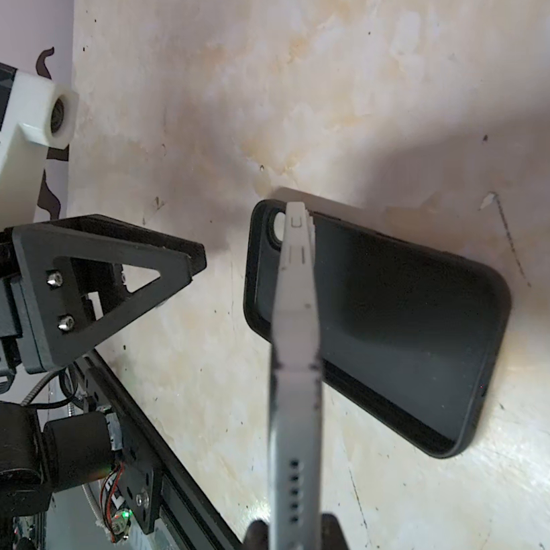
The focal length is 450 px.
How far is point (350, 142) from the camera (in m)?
0.216
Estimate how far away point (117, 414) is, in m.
0.447
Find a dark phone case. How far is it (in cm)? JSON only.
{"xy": [416, 308], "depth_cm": 18.7}
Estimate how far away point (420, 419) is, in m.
0.188
